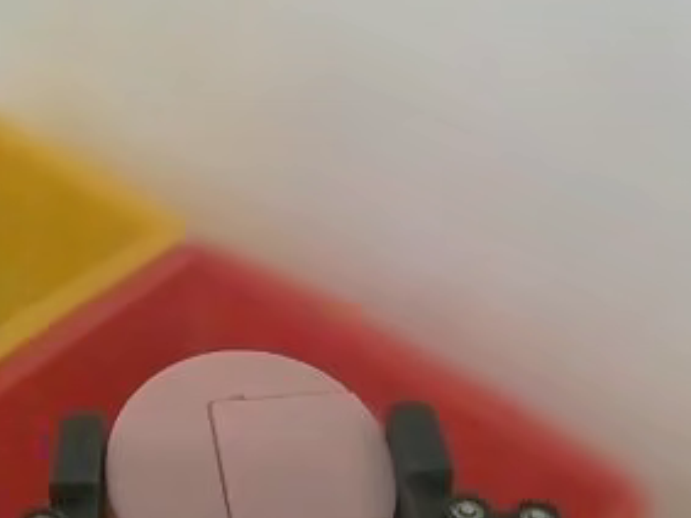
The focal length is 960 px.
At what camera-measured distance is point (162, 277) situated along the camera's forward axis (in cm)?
32.8

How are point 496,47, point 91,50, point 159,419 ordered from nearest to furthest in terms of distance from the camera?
point 159,419, point 496,47, point 91,50

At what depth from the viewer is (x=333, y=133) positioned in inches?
13.94

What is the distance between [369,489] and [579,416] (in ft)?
0.676

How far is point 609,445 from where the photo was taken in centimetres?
35.0

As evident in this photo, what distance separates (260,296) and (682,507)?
161 millimetres

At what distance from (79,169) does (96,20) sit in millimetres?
67

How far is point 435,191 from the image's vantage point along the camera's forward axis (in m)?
0.343

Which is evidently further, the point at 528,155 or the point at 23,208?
the point at 23,208

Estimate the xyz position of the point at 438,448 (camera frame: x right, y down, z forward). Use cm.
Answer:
(1.5, 3.1, 16.3)

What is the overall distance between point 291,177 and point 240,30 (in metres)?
0.058

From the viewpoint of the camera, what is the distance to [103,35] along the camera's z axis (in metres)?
0.388

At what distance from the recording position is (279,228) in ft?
1.256

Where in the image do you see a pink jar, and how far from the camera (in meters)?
[235,497], 0.155 meters

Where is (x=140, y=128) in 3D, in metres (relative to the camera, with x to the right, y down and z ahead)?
(-0.087, -0.055, 0.398)

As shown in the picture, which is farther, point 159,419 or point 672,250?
point 672,250

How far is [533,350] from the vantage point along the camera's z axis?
1.147 ft

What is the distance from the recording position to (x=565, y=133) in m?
0.311
